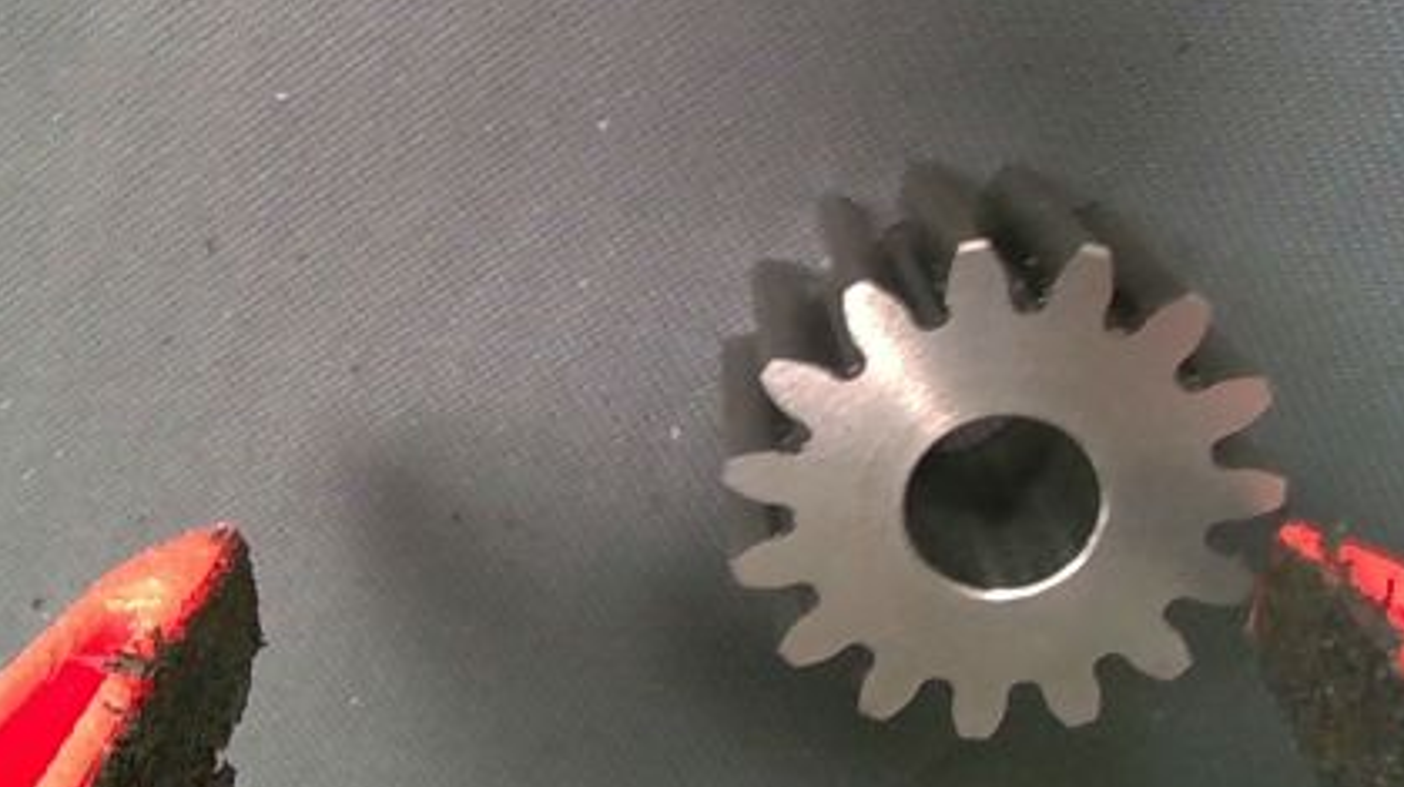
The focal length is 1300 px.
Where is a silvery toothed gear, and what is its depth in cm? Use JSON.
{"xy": [990, 483], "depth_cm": 11.3}
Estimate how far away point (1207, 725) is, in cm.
12.9
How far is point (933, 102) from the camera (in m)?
0.11
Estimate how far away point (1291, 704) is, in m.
0.09
